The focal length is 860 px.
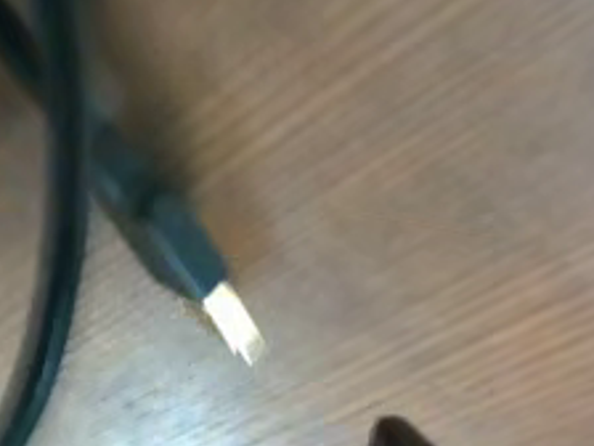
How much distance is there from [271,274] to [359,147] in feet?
0.089

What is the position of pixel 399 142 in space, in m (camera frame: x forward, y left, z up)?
(0.125, -0.014, 0.012)

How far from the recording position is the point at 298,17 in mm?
117

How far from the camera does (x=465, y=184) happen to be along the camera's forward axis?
0.128 meters

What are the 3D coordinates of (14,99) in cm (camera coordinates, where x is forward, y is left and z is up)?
(12.8, 4.4, 1.9)

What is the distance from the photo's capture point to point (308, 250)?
0.451 ft

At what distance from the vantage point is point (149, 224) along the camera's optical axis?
0.135 metres

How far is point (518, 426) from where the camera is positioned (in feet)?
0.500

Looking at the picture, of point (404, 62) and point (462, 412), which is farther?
point (462, 412)

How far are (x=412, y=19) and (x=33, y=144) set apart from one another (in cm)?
6.1

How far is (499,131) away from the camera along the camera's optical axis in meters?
0.123

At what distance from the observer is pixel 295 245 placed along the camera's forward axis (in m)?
0.137

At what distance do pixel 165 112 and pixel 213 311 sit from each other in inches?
1.47

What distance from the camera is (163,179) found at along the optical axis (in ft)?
0.436

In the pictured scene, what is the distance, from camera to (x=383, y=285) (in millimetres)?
140

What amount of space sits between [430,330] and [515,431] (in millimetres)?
25

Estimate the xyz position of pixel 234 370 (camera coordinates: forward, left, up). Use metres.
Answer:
(0.153, 0.011, -0.026)

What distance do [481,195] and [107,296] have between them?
0.064 m

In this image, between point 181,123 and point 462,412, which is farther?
point 462,412

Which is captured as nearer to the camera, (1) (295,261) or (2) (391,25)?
(2) (391,25)

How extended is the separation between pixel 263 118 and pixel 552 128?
39mm
